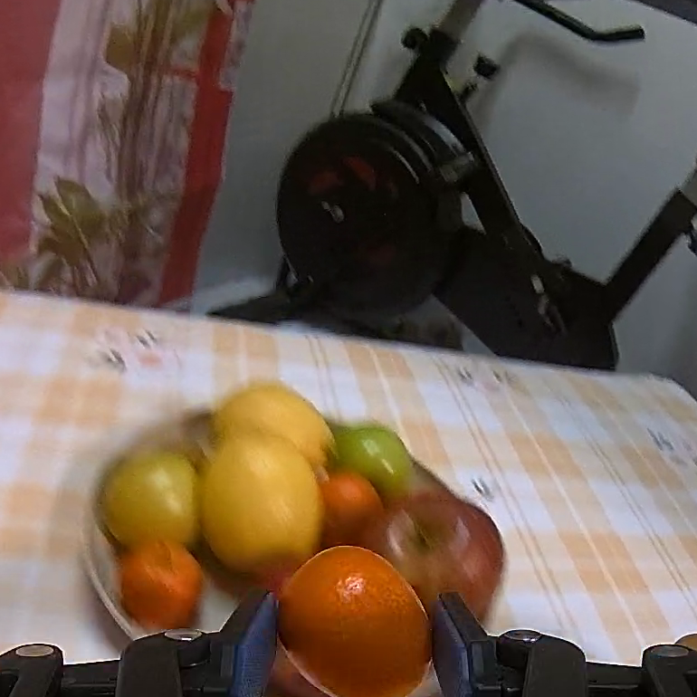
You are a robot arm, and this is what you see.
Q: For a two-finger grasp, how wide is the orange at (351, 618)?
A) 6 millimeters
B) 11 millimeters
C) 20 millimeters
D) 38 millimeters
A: D) 38 millimeters
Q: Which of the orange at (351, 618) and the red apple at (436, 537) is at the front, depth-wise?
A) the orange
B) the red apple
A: A) the orange
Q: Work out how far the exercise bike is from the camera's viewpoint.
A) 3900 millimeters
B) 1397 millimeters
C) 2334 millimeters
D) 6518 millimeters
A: B) 1397 millimeters
